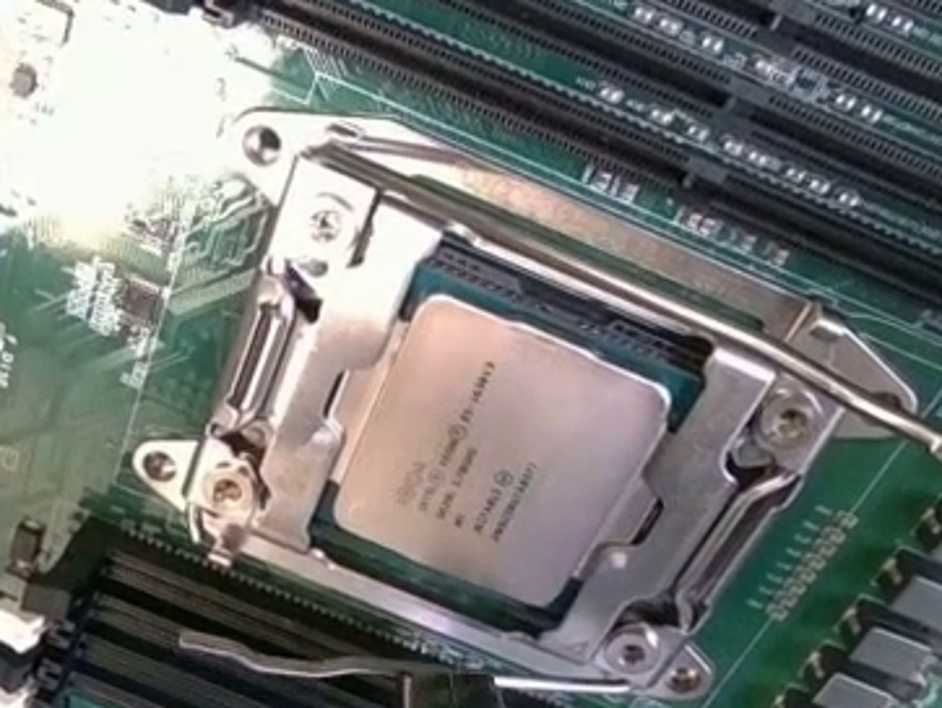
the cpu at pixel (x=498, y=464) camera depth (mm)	148
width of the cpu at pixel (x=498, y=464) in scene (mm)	39
